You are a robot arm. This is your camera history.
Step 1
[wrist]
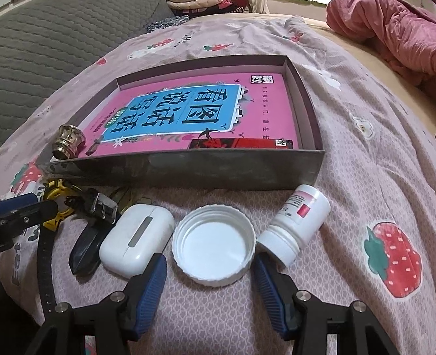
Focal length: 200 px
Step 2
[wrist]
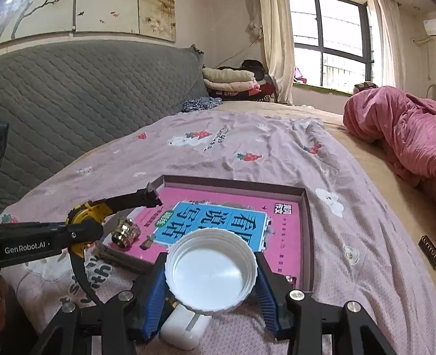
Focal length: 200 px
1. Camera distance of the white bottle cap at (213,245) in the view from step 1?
approx. 11.5 cm
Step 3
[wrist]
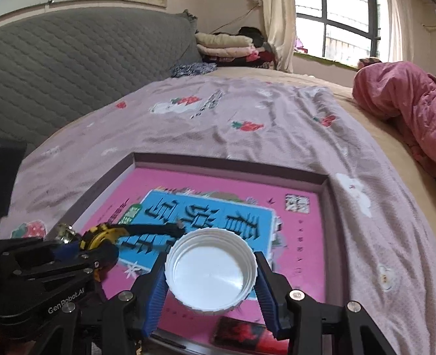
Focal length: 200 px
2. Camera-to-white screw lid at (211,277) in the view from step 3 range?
approx. 9.9 cm
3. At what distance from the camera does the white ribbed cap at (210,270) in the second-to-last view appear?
approx. 10.2 cm
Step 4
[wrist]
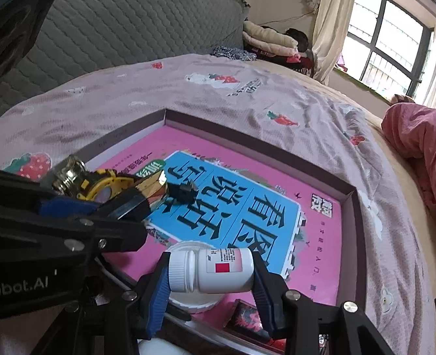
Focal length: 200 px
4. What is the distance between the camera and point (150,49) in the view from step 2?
approx. 109.0 cm
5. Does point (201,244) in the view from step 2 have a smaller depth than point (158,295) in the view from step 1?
no
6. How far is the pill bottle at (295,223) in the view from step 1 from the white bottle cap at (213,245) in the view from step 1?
approx. 5.0 cm
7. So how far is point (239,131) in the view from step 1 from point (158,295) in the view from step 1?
approx. 14.4 cm
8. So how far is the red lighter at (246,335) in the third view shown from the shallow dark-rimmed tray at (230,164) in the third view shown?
approx. 21.2 cm
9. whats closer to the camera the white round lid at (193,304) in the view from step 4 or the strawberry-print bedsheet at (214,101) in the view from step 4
the white round lid
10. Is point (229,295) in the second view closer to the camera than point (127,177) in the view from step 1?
yes
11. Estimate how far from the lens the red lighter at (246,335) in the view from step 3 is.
approx. 10.8 cm
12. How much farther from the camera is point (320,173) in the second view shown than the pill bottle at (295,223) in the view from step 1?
38.6 cm
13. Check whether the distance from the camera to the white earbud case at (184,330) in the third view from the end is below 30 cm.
yes
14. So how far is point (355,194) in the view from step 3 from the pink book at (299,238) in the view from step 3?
approx. 15.5 cm
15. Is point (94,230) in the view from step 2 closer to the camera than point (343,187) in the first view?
no
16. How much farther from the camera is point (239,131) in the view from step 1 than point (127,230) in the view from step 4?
7.7 cm
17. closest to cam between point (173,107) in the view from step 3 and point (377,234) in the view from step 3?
point (377,234) in the view from step 3
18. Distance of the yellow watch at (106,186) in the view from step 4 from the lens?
approx. 15.0 cm
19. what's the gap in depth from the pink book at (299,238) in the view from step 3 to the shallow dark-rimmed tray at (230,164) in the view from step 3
approx. 8.4 cm
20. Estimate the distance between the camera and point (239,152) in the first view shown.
approx. 11.6 cm
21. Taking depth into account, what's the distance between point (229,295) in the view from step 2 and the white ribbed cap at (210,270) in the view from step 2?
approx. 1.8 cm
